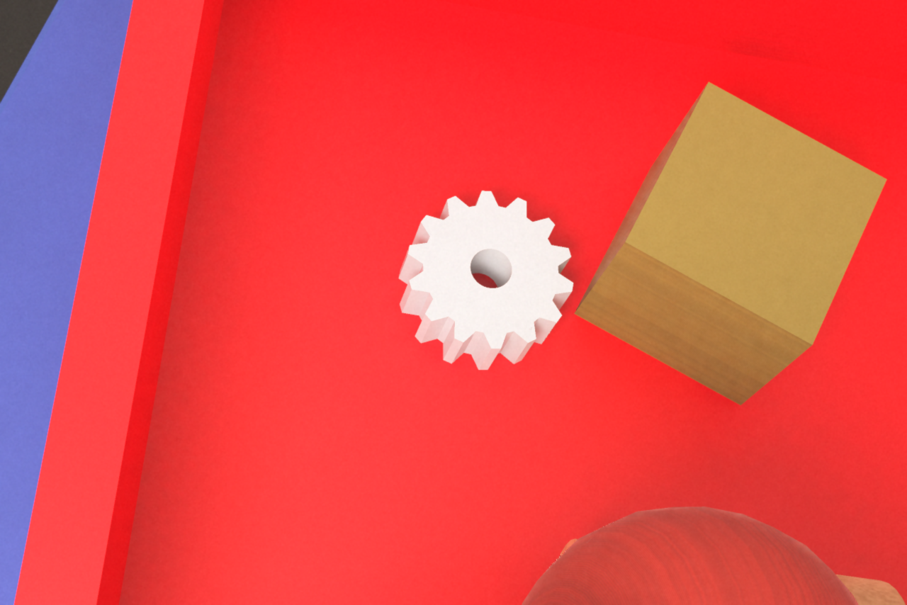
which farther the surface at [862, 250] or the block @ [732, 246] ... the surface at [862, 250]
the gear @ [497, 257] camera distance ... 36.2 centimetres
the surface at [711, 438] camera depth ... 36.9 centimetres
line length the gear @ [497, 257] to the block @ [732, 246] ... 5.5 centimetres
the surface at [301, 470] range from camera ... 35.0 centimetres
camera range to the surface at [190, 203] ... 36.7 centimetres
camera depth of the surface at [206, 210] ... 36.7 centimetres
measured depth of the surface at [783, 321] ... 33.3 centimetres
